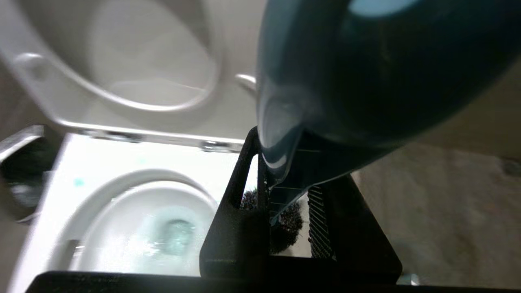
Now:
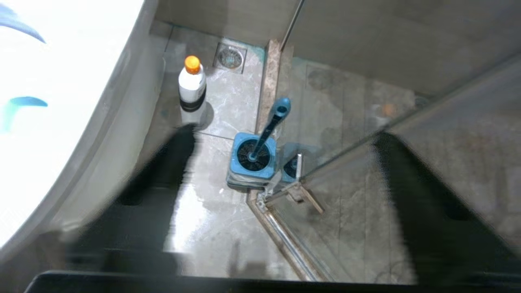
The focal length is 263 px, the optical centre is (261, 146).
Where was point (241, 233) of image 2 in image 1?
out of view
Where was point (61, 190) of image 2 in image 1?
out of view
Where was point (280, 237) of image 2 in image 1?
out of view
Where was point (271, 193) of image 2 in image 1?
out of view
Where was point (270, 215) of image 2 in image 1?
out of view
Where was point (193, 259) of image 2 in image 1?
out of view
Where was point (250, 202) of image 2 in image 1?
out of view
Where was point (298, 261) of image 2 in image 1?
out of view
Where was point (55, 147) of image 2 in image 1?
out of view
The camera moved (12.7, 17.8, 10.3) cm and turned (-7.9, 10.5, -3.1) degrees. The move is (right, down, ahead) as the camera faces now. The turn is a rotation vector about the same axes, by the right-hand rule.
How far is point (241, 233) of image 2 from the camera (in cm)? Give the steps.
In image 1: out of view, so can't triangulate
Depth ≈ 70.7 cm
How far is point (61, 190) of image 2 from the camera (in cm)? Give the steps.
In image 1: out of view, so can't triangulate
Depth ≈ 32.5 cm
